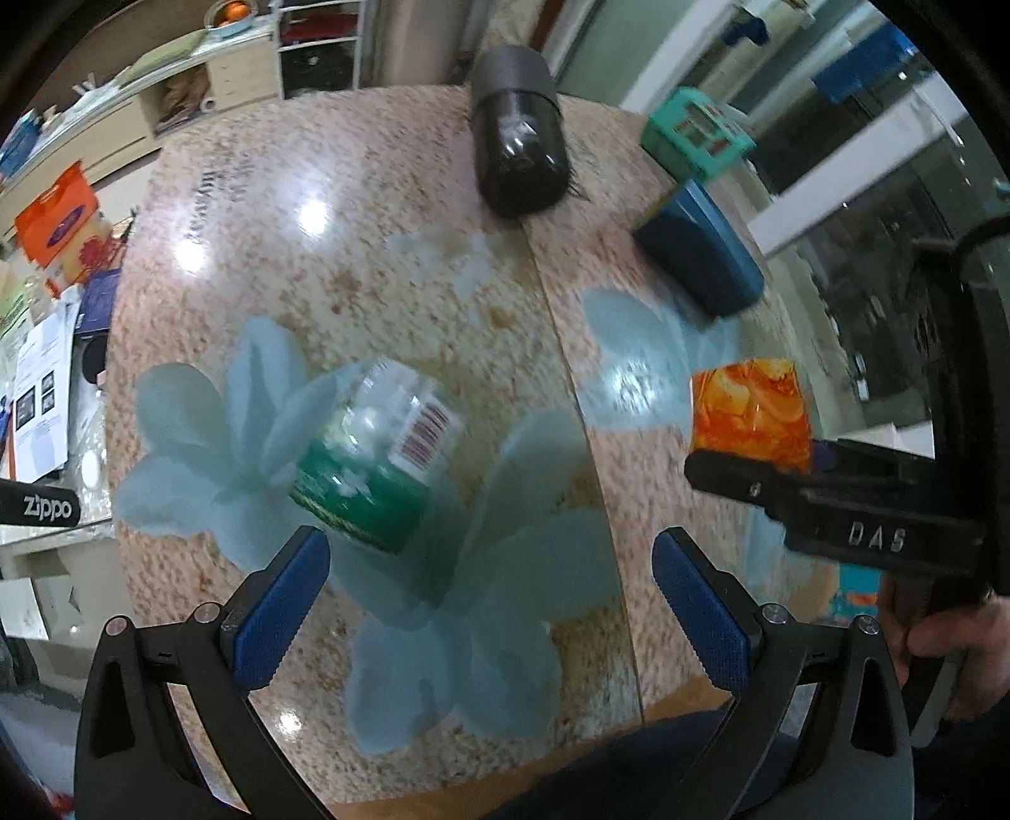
Toward the green jar at x=379, y=455, the dark blue case at x=701, y=253 must move in the image in this vertical direction: down.
direction to move the black cylindrical container at x=518, y=133 to reach the dark blue case at x=701, y=253, left or right: right
Toward the green jar at x=379, y=455, the teal box at x=698, y=130 must move in the image in this vertical direction: down.
from the camera's view, the green jar at x=379, y=455 is, relative to the dark blue case at x=701, y=253, on the left.
The black cylindrical container at x=518, y=133 is the target; the vertical direction the green jar at x=379, y=455 needs to travel in the image is up.
toward the green jar at x=379, y=455, the camera-relative depth direction for the dark blue case at x=701, y=253: closer
With the teal box at x=698, y=130 as reference, camera depth of the green jar at x=379, y=455: closer.
